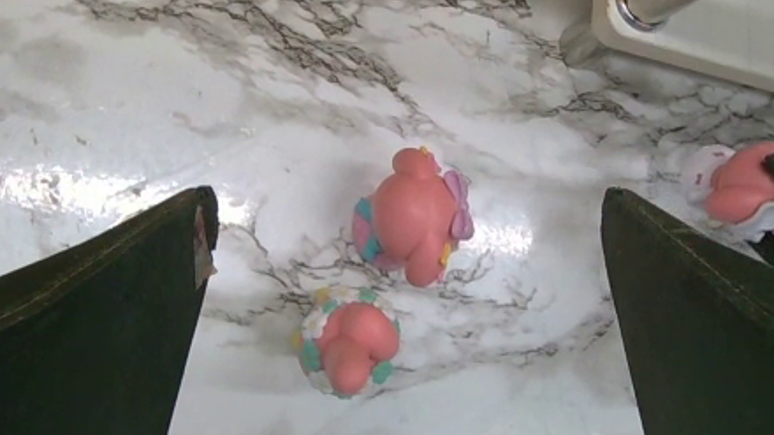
The breadth of the pink bear toy at (408, 226) is about 4.1 cm.
The real width of the rounder toy at (347, 342) is roughly 4.1 cm.
The z-distance from the camera to the rounder toy at (347, 342) is 26.0 cm.
From the look of it, the pink bear toy at (408, 226) is 28.6 cm from the camera.
In camera coordinates, the pink figurine at (725, 182) has a depth of 29.9 cm.
